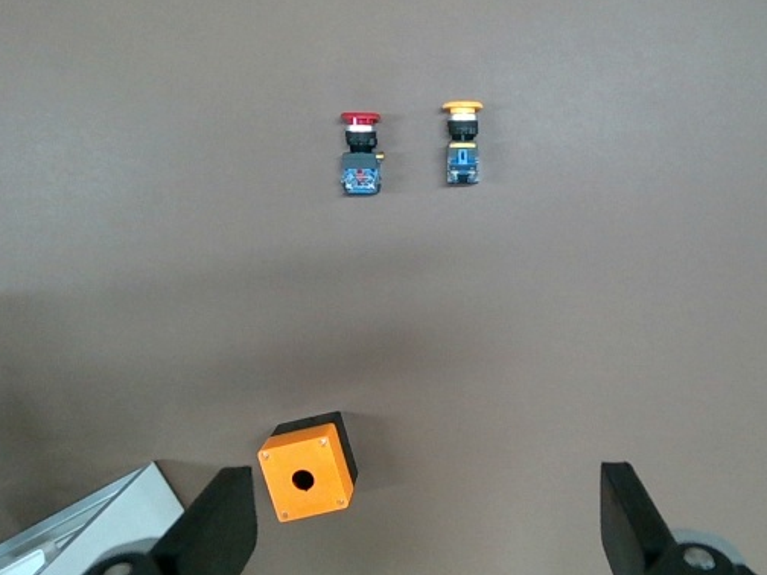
To point right at the orange-capped button at pixel <463, 143>, I need to shift one centimetre right and twelve centimetres up.
The forward distance from the fingertips along the tool axis to the red-capped button at pixel <362, 152> is forty-two centimetres.
To point straight at the red-capped button at pixel <362, 152>, the robot's hand shifts in its camera picture up.
From where the picture was taken, the orange-capped button at pixel <463, 143> is about fifty-six centimetres away.
Measured against the claw, the red-capped button at pixel <362, 152> lies left.
